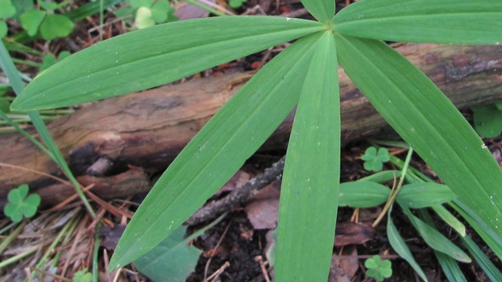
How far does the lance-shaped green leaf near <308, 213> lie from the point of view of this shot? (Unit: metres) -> 0.242 m
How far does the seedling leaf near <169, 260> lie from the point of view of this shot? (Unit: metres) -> 0.307 m
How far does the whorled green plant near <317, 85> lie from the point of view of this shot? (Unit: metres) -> 0.253 m
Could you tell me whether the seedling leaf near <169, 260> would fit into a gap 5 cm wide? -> yes
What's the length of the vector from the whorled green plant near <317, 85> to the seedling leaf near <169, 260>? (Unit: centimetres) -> 11.1 cm
